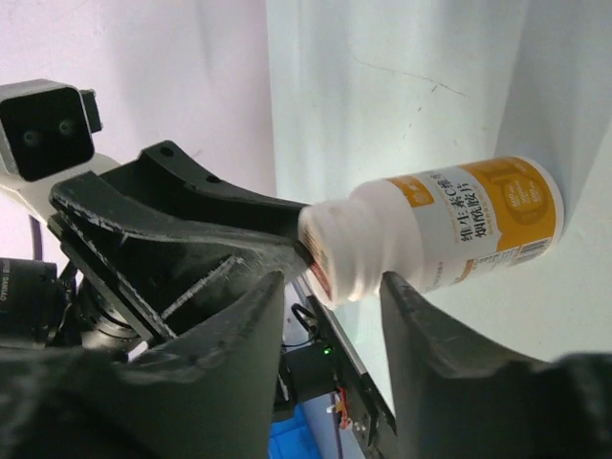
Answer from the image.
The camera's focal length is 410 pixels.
Need depth of pixel [579, 17] from the camera. In cm, please.
=> The z-distance from the camera to pixel [579, 17] is 14.5 cm.
What distance is there between pixel [474, 144] and pixel [437, 55] (cm)?
=> Pixel [437, 55] lies at a distance from pixel [474, 144] of about 5.7 cm.
Is pixel [171, 310] farther from the camera than pixel [437, 55], or is it the other way around?
=> Of the pair pixel [171, 310] and pixel [437, 55], the one farther out is pixel [437, 55].
